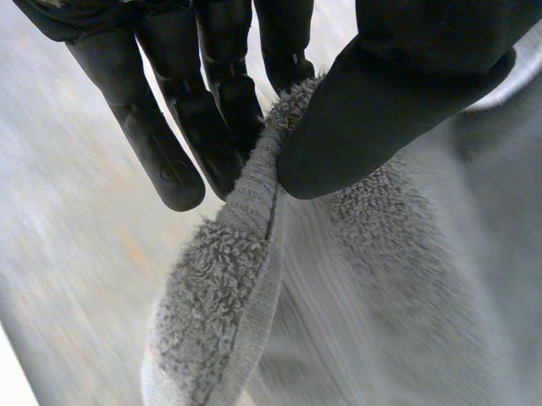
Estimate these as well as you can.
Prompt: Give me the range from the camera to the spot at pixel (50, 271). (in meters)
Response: 0.559

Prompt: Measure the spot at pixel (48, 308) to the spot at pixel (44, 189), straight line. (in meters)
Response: 0.212

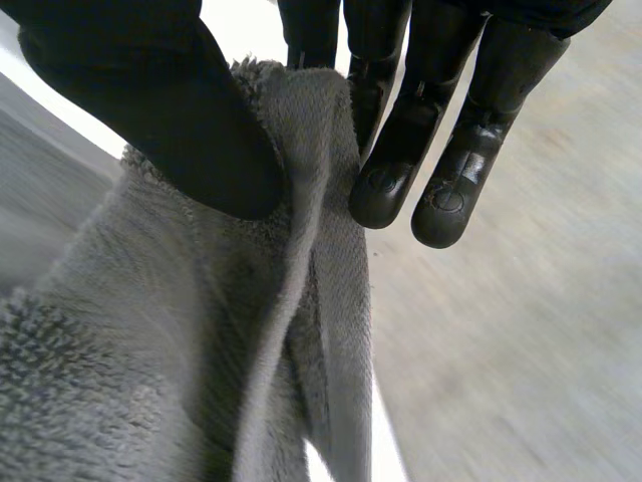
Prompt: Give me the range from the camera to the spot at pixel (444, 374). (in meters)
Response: 0.570

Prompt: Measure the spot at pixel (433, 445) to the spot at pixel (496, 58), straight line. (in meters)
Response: 0.562

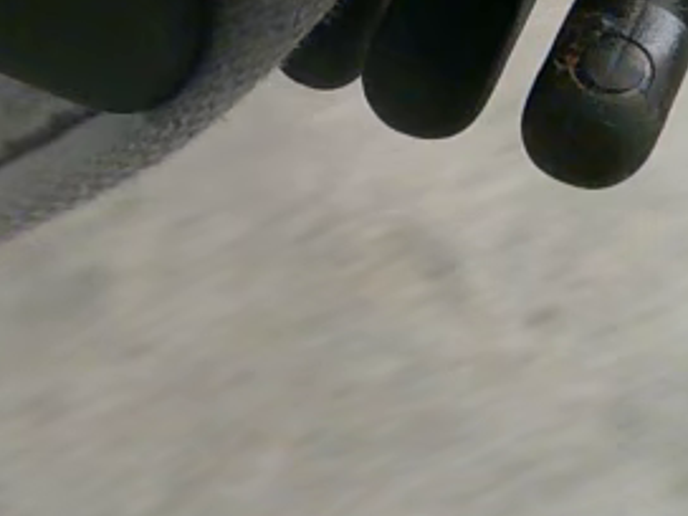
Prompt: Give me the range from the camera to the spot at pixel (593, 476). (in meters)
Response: 0.580

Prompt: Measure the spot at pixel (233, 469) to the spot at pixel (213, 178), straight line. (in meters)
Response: 0.160

